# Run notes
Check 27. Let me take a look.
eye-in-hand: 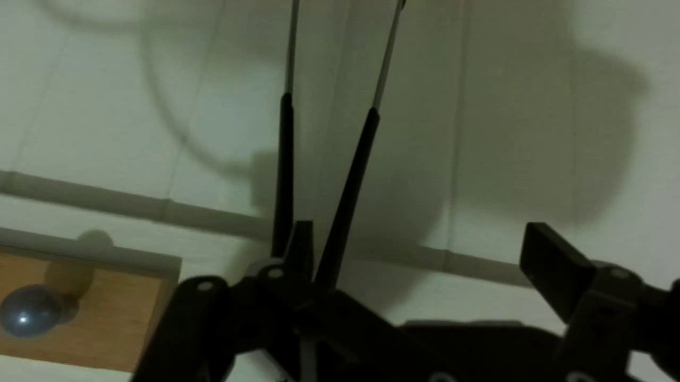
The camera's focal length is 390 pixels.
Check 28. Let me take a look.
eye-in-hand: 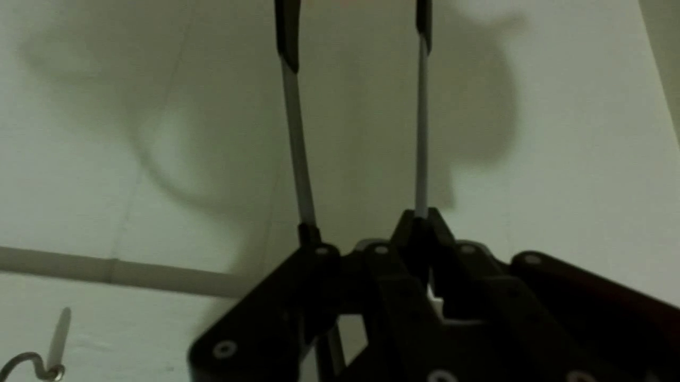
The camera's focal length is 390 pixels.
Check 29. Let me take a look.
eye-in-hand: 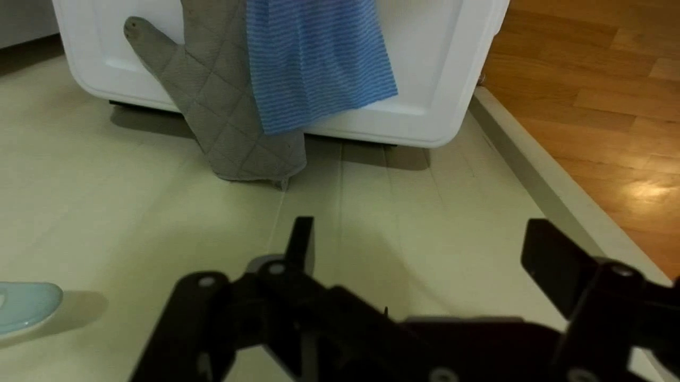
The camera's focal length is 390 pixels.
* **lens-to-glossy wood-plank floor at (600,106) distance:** 127.5 centimeters
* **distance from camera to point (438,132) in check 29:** 60.7 centimeters
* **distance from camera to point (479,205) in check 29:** 66.3 centimeters
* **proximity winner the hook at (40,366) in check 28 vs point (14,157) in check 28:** The hook at (40,366) in check 28
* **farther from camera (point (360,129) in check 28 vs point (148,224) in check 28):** Point (360,129) in check 28
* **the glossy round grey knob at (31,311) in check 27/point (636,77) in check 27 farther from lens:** Point (636,77) in check 27
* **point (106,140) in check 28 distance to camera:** 24.7 centimeters
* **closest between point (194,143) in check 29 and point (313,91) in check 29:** Point (313,91) in check 29
